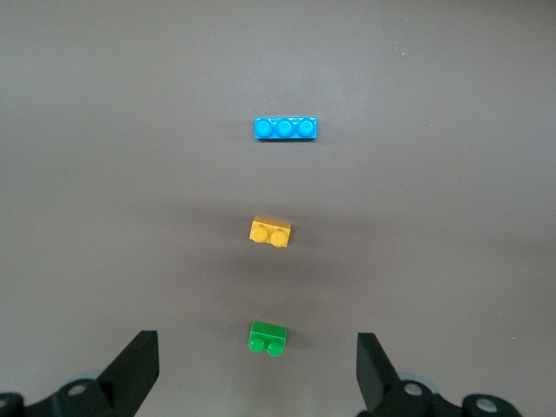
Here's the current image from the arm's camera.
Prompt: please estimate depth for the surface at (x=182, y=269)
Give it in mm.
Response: 601mm.

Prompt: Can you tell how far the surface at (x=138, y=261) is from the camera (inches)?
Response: 23.6in.

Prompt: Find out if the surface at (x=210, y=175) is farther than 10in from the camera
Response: Yes.

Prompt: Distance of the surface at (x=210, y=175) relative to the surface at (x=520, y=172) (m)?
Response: 0.511m.

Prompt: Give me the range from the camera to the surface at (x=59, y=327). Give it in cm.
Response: 63.3cm.

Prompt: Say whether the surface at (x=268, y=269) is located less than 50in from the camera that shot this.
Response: Yes.

